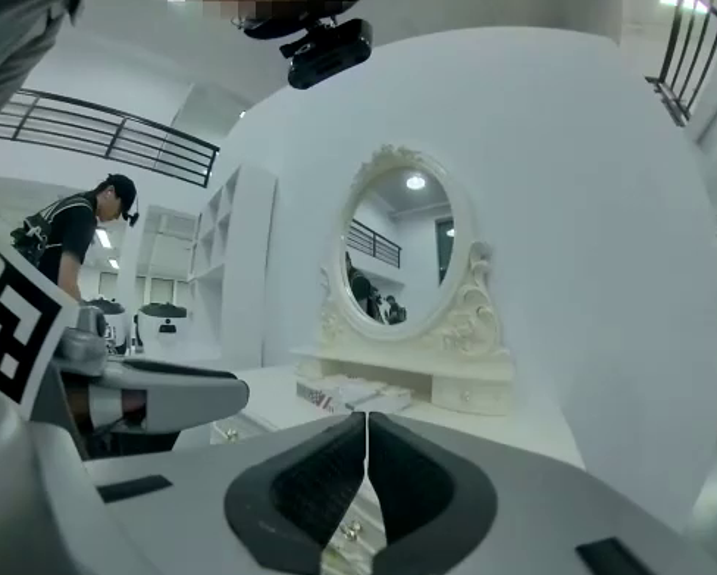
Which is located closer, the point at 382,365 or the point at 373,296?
the point at 382,365

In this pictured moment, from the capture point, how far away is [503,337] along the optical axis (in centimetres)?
50.0

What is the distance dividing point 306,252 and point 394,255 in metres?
0.476

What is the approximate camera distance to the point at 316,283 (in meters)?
0.975

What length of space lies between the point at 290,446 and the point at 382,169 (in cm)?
90.9

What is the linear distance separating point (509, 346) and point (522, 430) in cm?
23.7

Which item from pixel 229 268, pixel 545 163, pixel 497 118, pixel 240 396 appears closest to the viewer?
pixel 240 396

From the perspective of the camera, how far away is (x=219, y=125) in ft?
10.969

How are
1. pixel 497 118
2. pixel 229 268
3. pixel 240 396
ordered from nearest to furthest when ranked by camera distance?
pixel 240 396, pixel 497 118, pixel 229 268

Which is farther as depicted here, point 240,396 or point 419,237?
point 419,237

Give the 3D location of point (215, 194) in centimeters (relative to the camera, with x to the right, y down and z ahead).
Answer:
(-107.0, -70.7, 145.9)

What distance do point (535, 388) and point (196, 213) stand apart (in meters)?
3.712

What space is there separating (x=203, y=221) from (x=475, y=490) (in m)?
2.098

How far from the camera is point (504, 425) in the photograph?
32.5 cm

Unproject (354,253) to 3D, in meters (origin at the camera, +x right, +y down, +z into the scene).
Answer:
(-0.015, -0.135, 0.876)

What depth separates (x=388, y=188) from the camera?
2.664 feet

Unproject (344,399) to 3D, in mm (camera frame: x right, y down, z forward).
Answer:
(-30, 228, 420)

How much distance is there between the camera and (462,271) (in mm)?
568

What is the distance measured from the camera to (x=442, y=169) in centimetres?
64.7

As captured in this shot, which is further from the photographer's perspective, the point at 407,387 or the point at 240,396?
the point at 407,387

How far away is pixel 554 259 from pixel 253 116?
3.081 metres

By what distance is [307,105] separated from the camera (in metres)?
1.333

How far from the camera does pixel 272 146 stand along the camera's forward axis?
153.7 cm
